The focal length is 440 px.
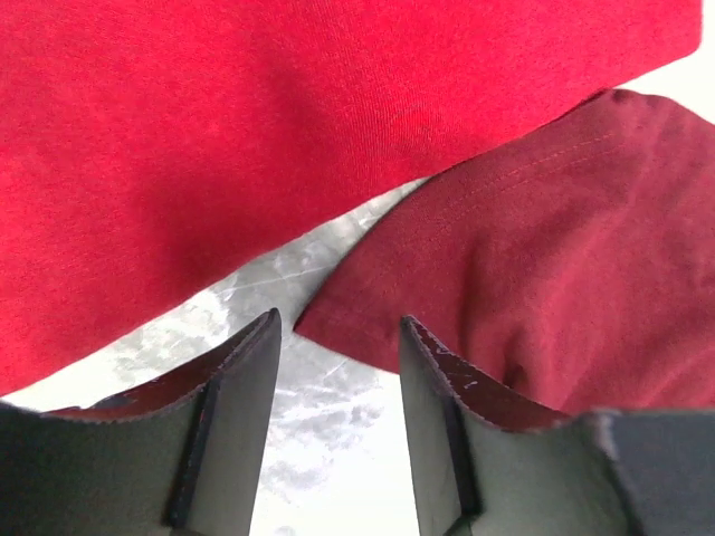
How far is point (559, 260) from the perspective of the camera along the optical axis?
175 mm

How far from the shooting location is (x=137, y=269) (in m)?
0.120

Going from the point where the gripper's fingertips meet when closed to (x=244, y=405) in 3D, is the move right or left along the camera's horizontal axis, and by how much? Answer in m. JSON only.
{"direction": "left", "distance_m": 0.020}

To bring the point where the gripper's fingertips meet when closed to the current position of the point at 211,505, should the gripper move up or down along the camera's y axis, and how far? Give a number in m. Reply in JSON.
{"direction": "down", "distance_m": 0.026}

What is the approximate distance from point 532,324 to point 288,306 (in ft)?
0.320

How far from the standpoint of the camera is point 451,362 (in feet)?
0.330

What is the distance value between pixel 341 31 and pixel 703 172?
0.174 meters

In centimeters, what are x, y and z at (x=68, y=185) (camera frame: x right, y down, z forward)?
(-7.1, -2.1, 10.7)

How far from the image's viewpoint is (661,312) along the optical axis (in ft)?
0.681

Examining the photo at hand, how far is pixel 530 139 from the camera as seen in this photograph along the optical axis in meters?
0.158

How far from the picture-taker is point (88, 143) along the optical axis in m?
0.104

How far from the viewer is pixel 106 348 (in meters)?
0.151

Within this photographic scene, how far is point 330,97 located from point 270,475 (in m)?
0.161

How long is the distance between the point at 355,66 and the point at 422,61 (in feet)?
0.059

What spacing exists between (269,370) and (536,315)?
0.110 meters

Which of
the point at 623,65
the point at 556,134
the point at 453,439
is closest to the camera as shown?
the point at 453,439

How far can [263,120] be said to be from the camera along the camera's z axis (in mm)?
111

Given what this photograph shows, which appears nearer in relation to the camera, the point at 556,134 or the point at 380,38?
the point at 380,38

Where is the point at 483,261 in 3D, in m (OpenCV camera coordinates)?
(0.050, -0.004, 0.172)

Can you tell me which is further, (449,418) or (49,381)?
(49,381)

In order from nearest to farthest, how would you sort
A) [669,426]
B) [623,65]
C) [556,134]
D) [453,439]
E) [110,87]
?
[669,426]
[453,439]
[110,87]
[623,65]
[556,134]

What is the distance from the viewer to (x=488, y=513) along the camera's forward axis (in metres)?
0.056

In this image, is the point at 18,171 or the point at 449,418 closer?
the point at 449,418

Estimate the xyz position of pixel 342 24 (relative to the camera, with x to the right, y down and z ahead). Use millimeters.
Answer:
(-3, -59, 104)

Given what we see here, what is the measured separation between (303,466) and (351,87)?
161mm

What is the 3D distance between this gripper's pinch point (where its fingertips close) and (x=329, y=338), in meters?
0.025

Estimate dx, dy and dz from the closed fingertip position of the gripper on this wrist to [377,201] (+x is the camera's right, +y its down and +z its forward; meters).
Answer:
(0.013, -0.042, 0.007)
